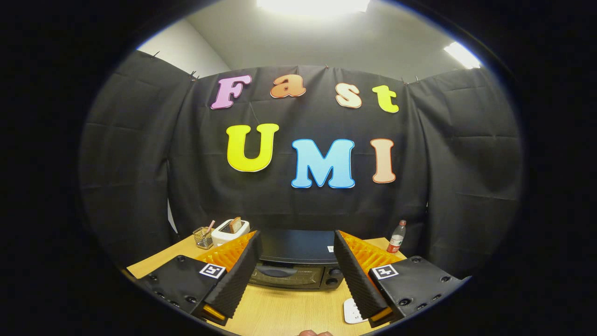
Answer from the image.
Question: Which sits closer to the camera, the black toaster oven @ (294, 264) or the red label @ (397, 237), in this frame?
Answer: the black toaster oven

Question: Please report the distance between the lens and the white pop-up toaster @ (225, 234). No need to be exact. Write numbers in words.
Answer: forty-seven centimetres

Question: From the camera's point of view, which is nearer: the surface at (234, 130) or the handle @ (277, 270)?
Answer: the handle @ (277, 270)

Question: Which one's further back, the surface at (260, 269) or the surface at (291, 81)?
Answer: the surface at (291, 81)

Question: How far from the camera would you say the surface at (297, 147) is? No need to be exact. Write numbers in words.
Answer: eighty-one centimetres

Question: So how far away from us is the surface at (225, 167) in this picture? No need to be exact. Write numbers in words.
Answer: eighty centimetres

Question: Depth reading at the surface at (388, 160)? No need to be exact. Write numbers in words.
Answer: eighty-three centimetres

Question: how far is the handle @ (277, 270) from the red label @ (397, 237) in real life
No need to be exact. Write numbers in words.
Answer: fifty-seven centimetres

